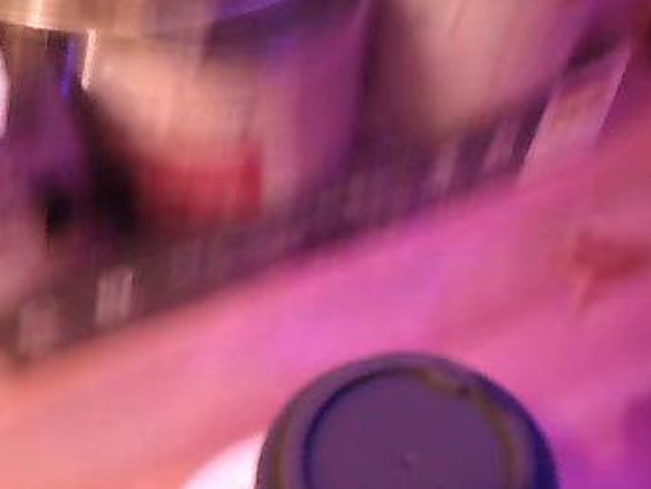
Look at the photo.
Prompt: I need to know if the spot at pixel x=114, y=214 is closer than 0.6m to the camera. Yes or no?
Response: Yes

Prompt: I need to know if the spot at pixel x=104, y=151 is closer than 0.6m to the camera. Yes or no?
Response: Yes

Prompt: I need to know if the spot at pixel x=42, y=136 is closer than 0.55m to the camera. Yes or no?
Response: Yes

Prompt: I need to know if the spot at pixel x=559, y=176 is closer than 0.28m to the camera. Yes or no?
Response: No

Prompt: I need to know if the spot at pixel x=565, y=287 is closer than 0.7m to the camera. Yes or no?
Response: Yes

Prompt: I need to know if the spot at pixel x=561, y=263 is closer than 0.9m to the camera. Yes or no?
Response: Yes

